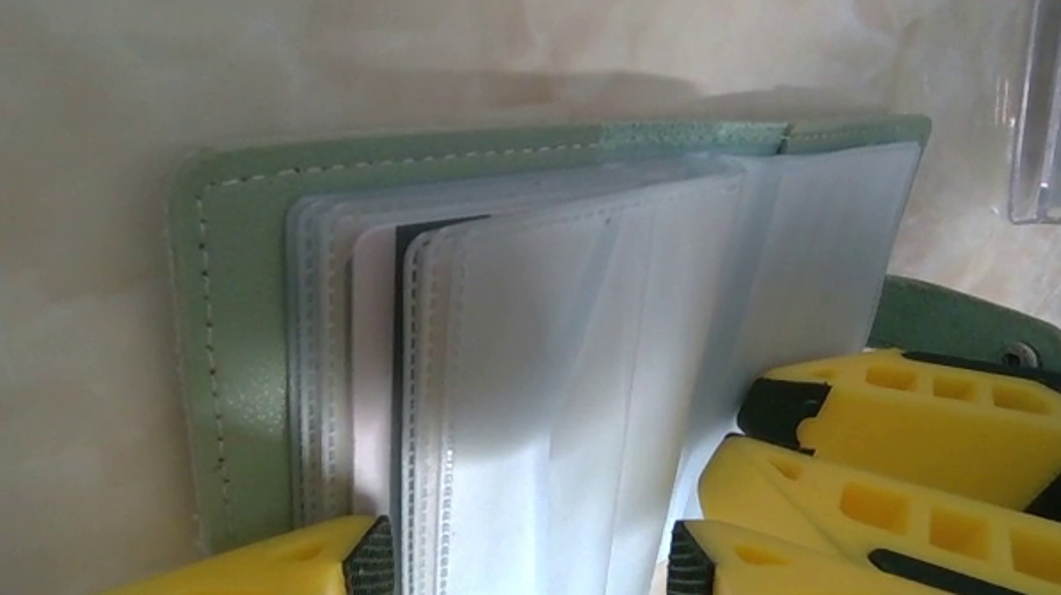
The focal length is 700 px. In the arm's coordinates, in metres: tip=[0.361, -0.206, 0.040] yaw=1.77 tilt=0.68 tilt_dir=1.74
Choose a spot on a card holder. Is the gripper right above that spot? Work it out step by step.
Card holder: at (233, 361)
Spot straight below the gripper: (486, 508)
Offset right in the image ≈ -0.027 m
Offset up in the image ≈ 0.029 m
Image right, in the arm's axes = (cos(yaw), sin(yaw)) = (cos(1.77), sin(1.77)) = (-0.198, 0.980)
Image up, in the arm's axes = (-sin(yaw), cos(yaw)) = (-0.980, -0.198)
Move = offset right × image right + offset up × image up = -0.027 × (-0.198, 0.980) + 0.029 × (-0.980, -0.198) = (-0.023, -0.032) m
Target = tip + move = (0.361, -0.206) + (-0.023, -0.032) = (0.338, -0.238) m
Length of the move = √((-0.023)² + (-0.032)²) = 0.039 m
Lined up (within 0.02 m)? 0.039 ≥ 0.02, so no
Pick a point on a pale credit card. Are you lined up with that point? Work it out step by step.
Pale credit card: at (375, 396)
Spot straight below the gripper: (486, 508)
Offset right in the image ≈ -0.013 m
Offset up in the image ≈ 0.023 m
Image right, in the arm's axes = (cos(yaw), sin(yaw)) = (cos(1.77), sin(1.77)) = (-0.198, 0.980)
Image up, in the arm's axes = (-sin(yaw), cos(yaw)) = (-0.980, -0.198)
Move = offset right × image right + offset up × image up = -0.013 × (-0.198, 0.980) + 0.023 × (-0.980, -0.198) = (-0.020, -0.017) m
Target = tip + move = (0.361, -0.206) + (-0.020, -0.017) = (0.341, -0.223) m
Length of the move = √((-0.020)² + (-0.017)²) = 0.026 m
Lined up (within 0.02 m)? 0.026 ≥ 0.02, so no
